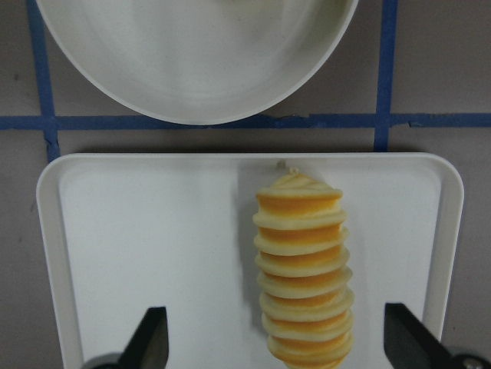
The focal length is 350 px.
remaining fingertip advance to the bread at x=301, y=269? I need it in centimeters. 7.4 centimeters
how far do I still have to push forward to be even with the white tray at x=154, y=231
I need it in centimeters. 11.7 centimeters
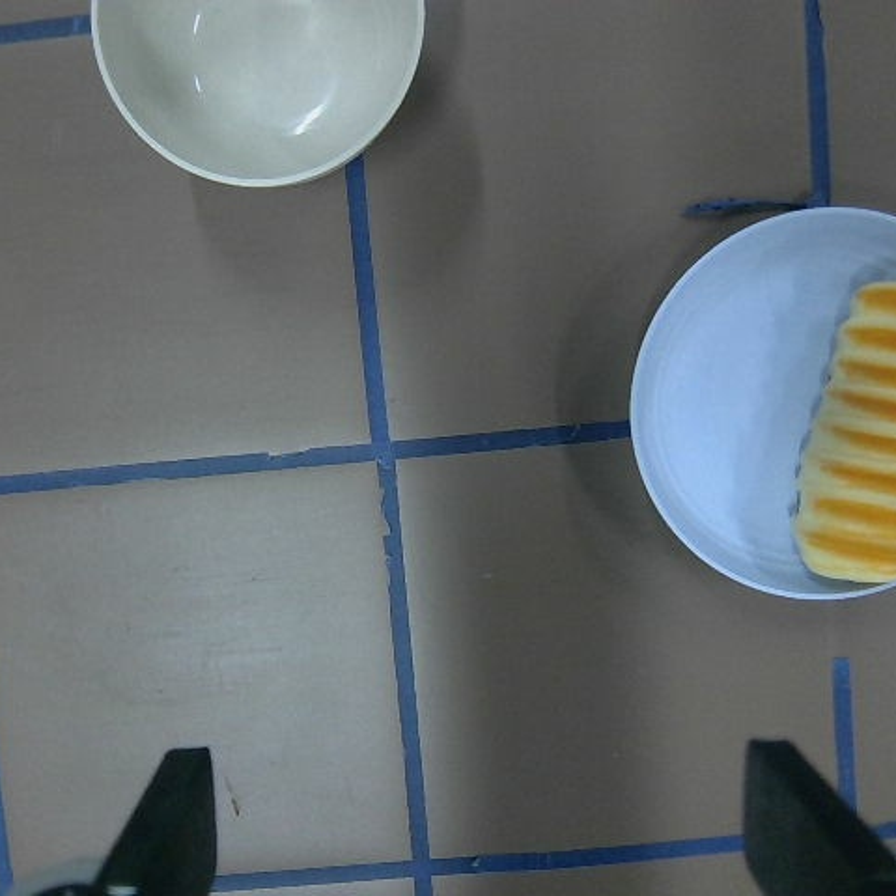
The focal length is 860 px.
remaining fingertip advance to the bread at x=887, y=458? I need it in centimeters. 27.8 centimeters
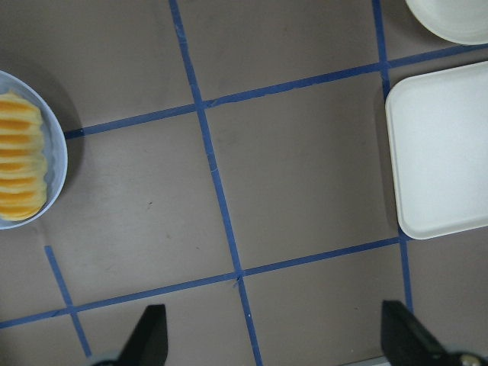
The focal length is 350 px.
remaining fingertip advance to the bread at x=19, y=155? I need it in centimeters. 25.9 centimeters
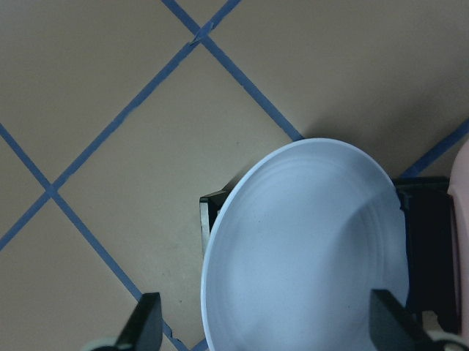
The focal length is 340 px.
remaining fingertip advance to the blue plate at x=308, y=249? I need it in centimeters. 12.0 centimeters
